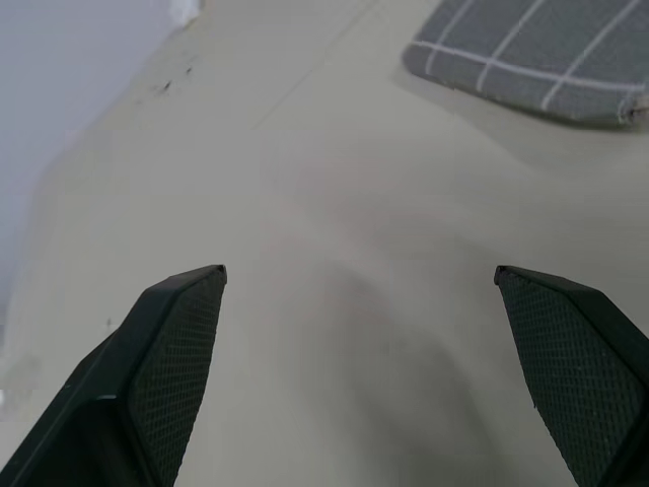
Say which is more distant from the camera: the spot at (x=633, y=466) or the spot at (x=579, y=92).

the spot at (x=579, y=92)

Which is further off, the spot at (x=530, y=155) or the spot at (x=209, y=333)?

the spot at (x=530, y=155)

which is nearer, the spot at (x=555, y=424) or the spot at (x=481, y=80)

the spot at (x=555, y=424)

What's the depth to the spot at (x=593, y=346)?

65mm

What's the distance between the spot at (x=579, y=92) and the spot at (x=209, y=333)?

149mm

